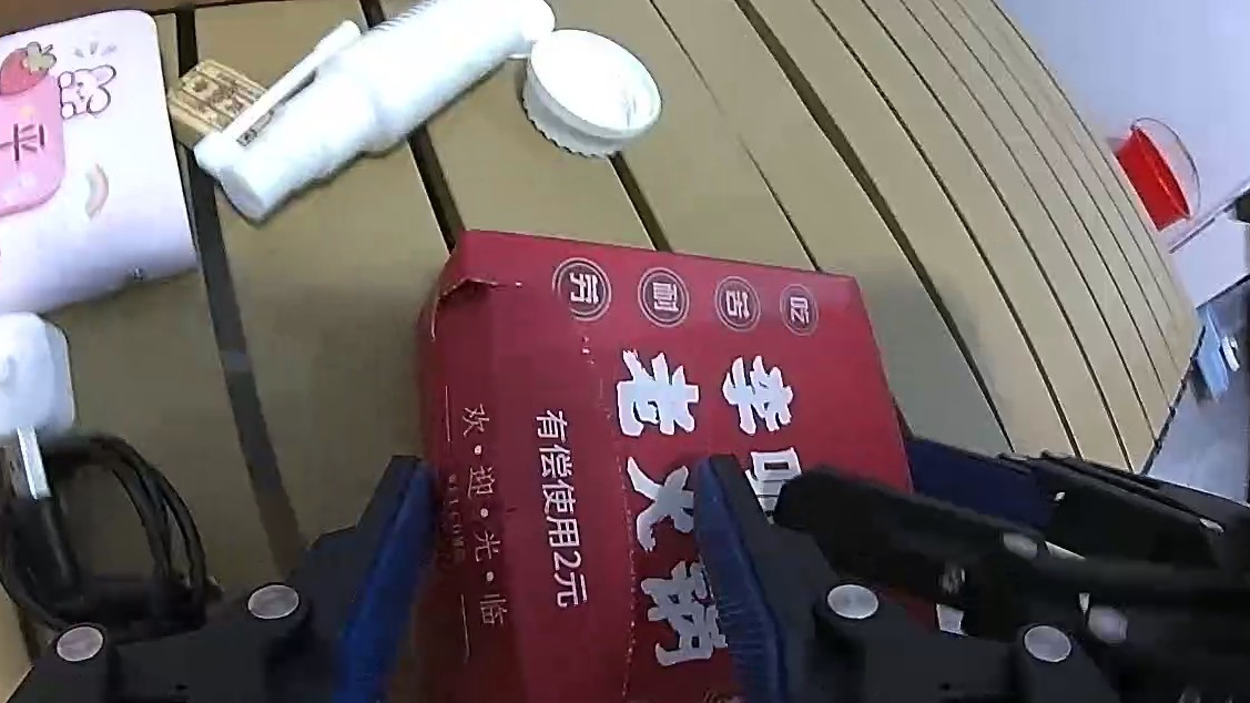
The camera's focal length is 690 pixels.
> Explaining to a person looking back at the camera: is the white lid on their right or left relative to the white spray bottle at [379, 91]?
Left.
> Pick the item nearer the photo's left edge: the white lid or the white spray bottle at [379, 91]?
The white spray bottle.
